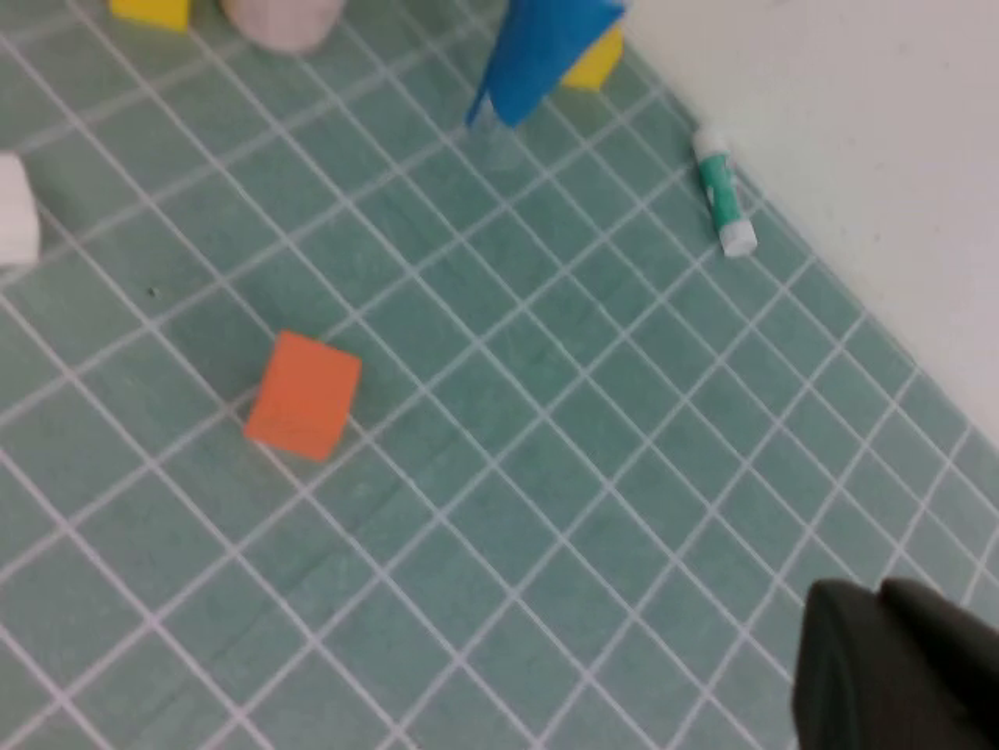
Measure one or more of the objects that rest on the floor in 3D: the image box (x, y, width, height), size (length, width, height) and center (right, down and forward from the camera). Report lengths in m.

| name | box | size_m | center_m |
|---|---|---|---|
| orange block | [244, 331, 117, 130] | [0.037, 0.037, 0.038] | [-0.086, 0.012, 0.406] |

